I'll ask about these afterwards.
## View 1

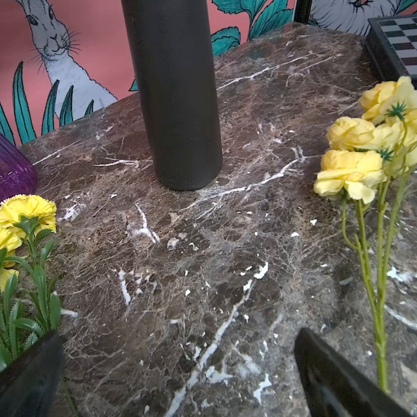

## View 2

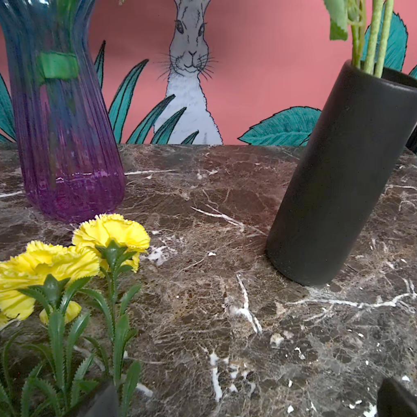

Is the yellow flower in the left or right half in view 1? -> right
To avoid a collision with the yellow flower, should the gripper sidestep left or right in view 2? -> right
